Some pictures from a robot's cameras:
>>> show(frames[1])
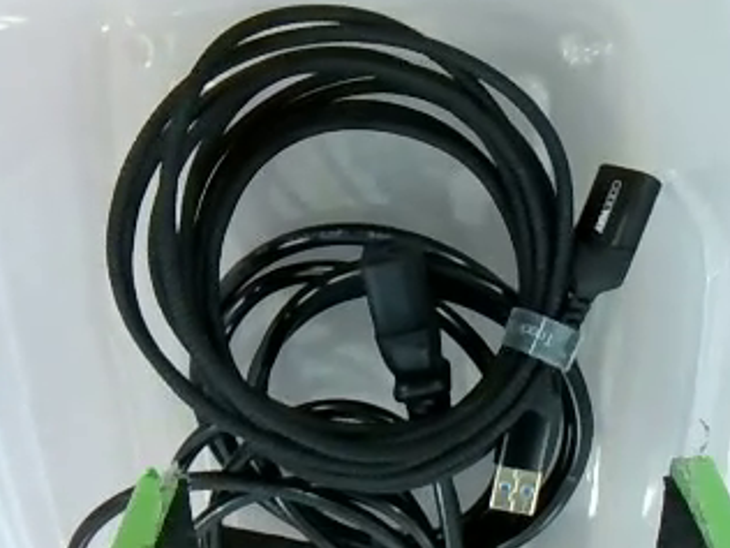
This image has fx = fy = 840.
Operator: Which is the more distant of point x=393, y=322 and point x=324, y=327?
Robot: point x=324, y=327
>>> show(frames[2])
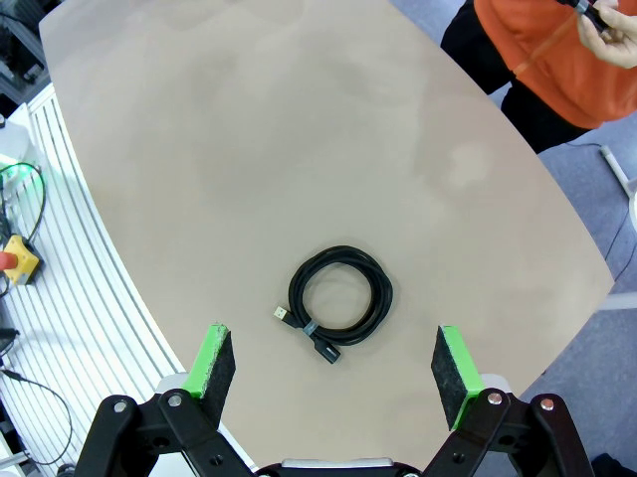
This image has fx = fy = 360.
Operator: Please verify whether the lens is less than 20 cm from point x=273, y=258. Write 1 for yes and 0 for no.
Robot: 0
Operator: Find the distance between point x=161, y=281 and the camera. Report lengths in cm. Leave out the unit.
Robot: 45.4
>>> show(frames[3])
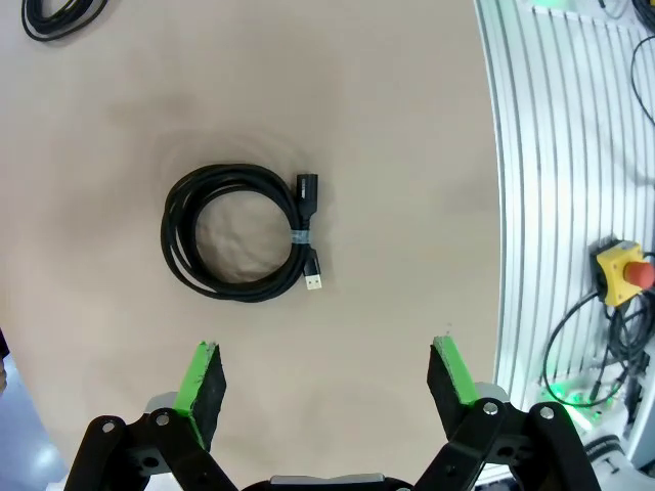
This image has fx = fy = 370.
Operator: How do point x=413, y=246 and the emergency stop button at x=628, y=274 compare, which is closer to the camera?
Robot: point x=413, y=246
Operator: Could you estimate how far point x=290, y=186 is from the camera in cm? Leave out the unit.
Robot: 30.7
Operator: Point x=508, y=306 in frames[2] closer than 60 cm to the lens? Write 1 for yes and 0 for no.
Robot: 1
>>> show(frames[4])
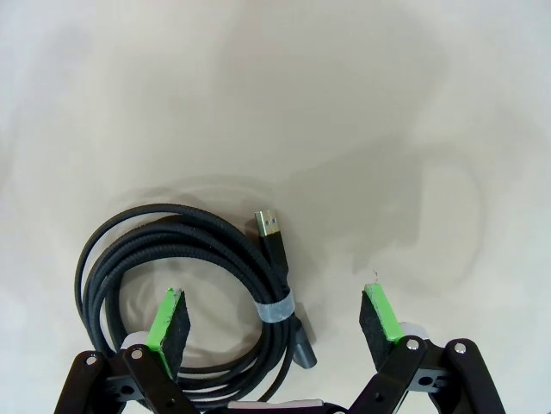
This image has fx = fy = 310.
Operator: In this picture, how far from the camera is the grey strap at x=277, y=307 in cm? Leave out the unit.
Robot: 14.8
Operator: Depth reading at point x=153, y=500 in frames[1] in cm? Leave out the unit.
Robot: 13.2
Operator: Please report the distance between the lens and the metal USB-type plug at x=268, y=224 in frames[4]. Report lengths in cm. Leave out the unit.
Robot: 15.4
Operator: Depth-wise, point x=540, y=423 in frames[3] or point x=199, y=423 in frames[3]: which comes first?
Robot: point x=540, y=423 in frames[3]
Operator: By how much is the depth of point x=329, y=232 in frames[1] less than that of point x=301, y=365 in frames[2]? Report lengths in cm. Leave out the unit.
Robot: 18.9
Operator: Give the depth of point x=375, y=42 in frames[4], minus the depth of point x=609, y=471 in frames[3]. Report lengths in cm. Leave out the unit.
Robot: -21.5
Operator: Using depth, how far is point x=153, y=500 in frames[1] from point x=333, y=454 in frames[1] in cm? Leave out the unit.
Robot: 9.1
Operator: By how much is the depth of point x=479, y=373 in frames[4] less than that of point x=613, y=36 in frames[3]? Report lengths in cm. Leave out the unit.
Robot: 31.2
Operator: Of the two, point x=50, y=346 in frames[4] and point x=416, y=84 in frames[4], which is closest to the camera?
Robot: point x=416, y=84 in frames[4]
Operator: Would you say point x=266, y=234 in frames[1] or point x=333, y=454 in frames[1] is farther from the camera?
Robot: point x=266, y=234 in frames[1]
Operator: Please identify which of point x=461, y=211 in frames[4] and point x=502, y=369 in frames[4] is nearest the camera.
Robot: point x=461, y=211 in frames[4]
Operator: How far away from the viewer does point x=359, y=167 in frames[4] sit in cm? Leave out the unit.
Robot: 16.0
